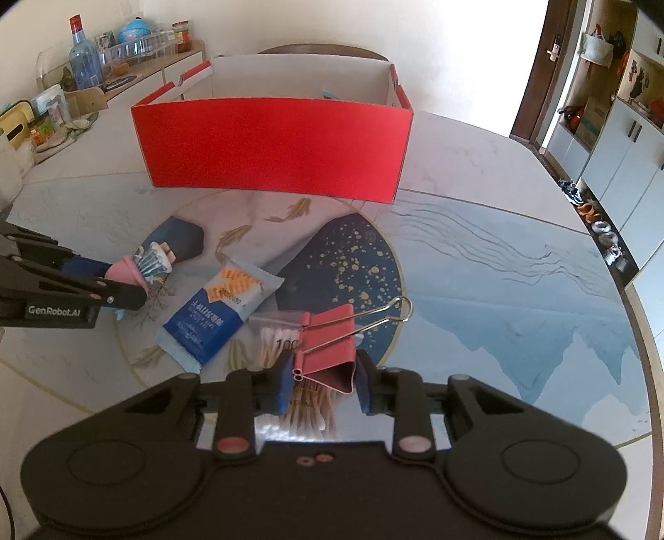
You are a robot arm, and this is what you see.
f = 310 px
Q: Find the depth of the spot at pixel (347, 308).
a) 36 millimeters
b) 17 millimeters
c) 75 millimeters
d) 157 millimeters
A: d
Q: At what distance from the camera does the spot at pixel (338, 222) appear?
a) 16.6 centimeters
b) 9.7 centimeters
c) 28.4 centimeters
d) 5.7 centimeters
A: c
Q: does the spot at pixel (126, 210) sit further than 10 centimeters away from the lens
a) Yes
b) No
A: a
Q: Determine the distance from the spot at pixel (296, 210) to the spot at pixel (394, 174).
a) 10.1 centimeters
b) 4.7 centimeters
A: a
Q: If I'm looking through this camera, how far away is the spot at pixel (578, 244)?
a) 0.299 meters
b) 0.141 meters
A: a
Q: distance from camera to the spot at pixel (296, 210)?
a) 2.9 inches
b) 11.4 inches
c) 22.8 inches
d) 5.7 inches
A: b
